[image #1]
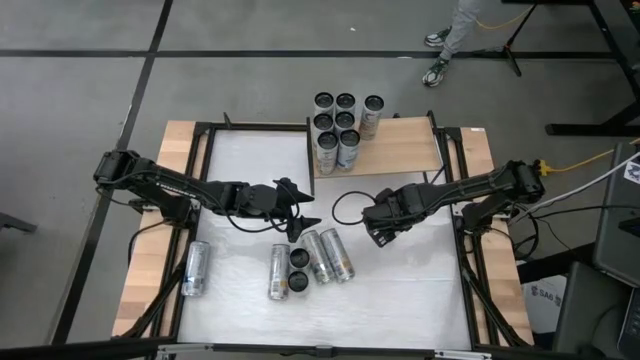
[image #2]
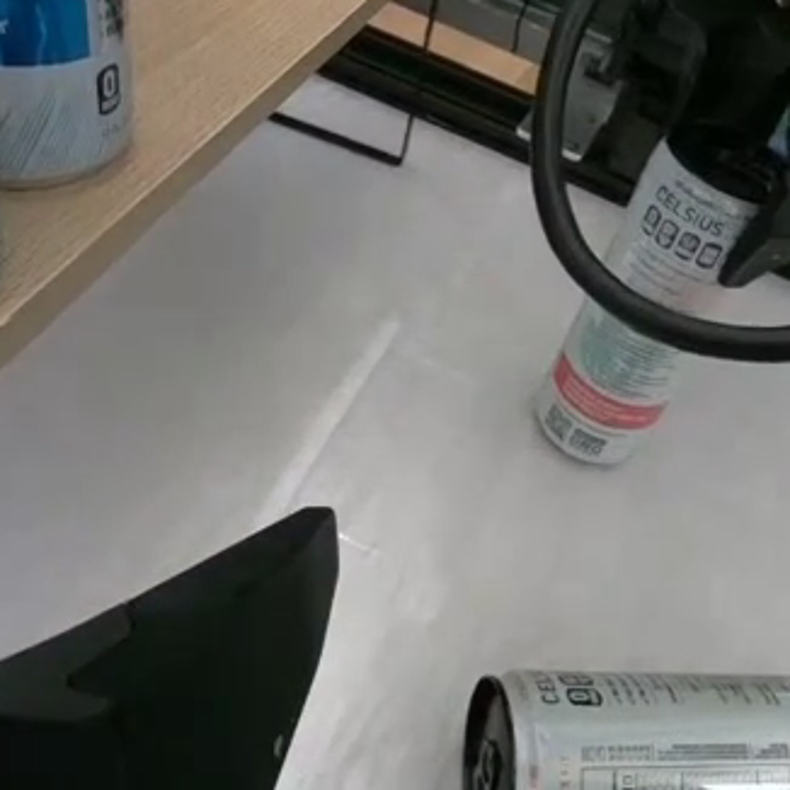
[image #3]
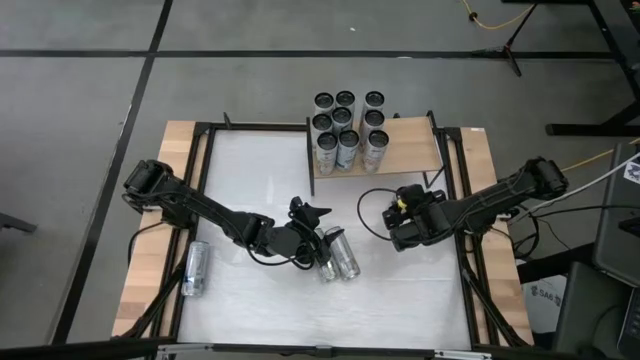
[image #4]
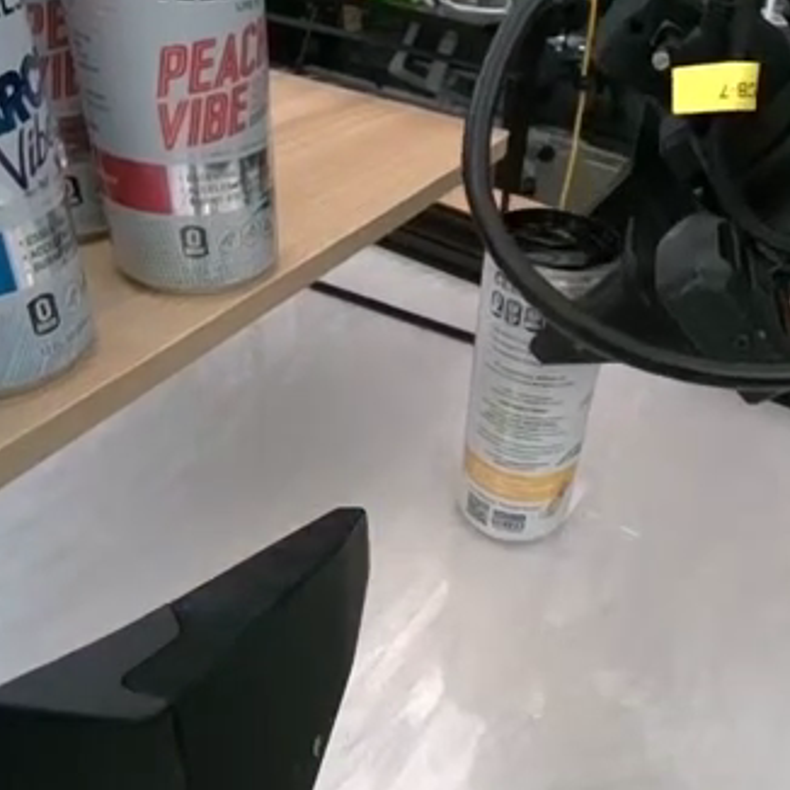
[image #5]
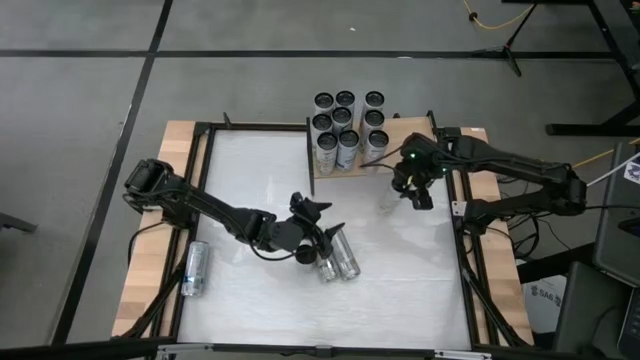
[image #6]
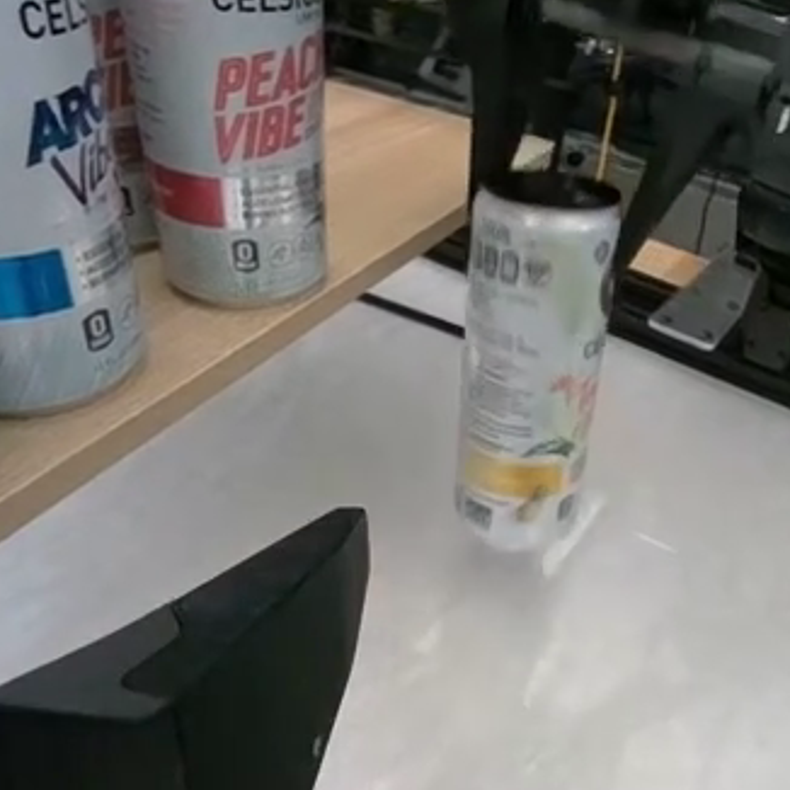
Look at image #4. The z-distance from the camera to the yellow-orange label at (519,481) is 37 centimeters.
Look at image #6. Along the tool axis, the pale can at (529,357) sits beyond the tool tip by 19 centimeters.
